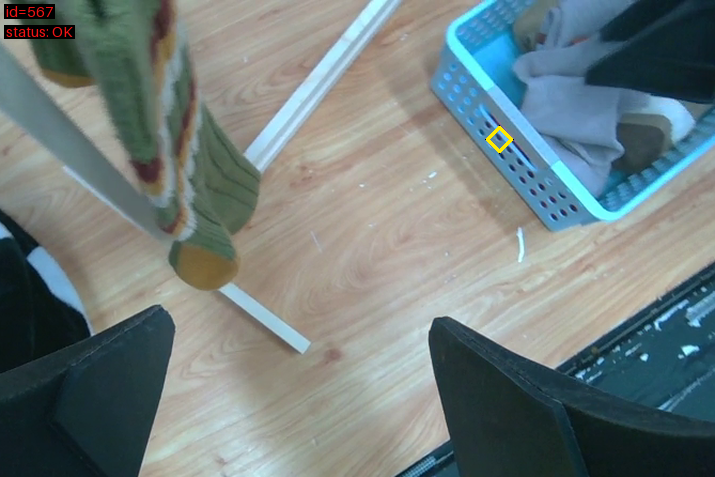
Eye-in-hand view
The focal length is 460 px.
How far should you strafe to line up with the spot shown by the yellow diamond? Right: 7.0 inches
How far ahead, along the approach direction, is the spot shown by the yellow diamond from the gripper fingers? About 10.7 inches
